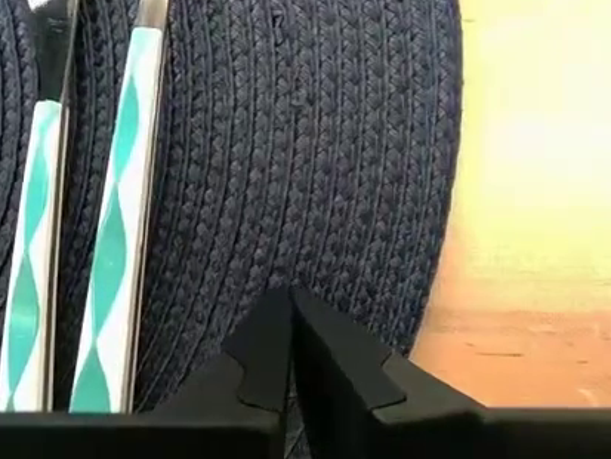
Compute the norm of the vector from pixel (55, 27) to pixel (3, 330). Report lengths in centimetres. Tell me briefly. Pixel (55, 27) and pixel (3, 330) sit about 7.6 centimetres from each other.
Pixel (335, 159) is how far from the camera in centimetres? Tell me briefly. From where the picture was taken, pixel (335, 159) is about 11.1 centimetres away.
the depth at pixel (3, 330) in centimetres? Tell me briefly. Pixel (3, 330) sits 10.7 centimetres from the camera.
Between pixel (335, 159) and pixel (345, 357), how far is it in centimetres? Tell me briefly. Between pixel (345, 357) and pixel (335, 159), the distance is 5.1 centimetres.
If you measured straight from pixel (207, 77) to pixel (119, 0) with a ruler, what would you get in centimetres? Tell me briefly. The straight-line distance between pixel (207, 77) and pixel (119, 0) is 3.1 centimetres.
Please compare pixel (207, 77) and pixel (345, 357) and say which is nearer to the camera. Tell me briefly. Weighing pixel (207, 77) against pixel (345, 357) for camera distance, the nearer is pixel (345, 357).
Camera distance of pixel (55, 27) in centimetres? Tell me briefly. Pixel (55, 27) is at a depth of 11.6 centimetres.
